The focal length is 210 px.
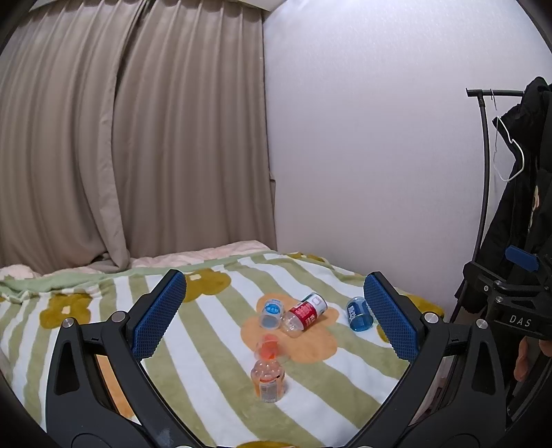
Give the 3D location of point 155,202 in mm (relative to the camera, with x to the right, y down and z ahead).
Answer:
(-616, -72, 961)

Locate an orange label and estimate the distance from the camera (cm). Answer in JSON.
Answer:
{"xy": [268, 380], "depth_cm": 27.3}

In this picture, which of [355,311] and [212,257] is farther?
[212,257]

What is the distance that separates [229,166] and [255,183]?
0.187 metres

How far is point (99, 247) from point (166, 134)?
0.667 metres

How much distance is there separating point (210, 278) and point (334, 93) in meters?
0.927

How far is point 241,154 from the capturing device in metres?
1.171

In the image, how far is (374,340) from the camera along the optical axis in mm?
414

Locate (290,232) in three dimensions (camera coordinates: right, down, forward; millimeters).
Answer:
(81, 92, 1205)

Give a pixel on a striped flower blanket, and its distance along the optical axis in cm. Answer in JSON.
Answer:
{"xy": [214, 372], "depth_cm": 34.5}

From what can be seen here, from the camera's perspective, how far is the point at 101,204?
2.181ft

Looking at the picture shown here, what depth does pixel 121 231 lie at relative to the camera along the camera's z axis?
712mm

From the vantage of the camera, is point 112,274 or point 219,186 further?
point 219,186

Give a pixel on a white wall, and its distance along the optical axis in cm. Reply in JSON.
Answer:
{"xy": [362, 155], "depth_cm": 77.8}

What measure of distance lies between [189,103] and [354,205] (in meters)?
0.994

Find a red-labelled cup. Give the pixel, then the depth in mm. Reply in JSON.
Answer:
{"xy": [304, 315], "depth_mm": 476}

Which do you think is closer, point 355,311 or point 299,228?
point 355,311

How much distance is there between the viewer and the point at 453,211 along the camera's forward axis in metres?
0.515

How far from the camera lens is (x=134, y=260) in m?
0.886

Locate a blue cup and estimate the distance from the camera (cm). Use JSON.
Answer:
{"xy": [359, 314], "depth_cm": 46.2}

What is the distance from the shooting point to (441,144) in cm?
51.3

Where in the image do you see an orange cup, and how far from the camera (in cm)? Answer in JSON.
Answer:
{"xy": [267, 347], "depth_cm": 41.9}

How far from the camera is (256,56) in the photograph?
1128mm
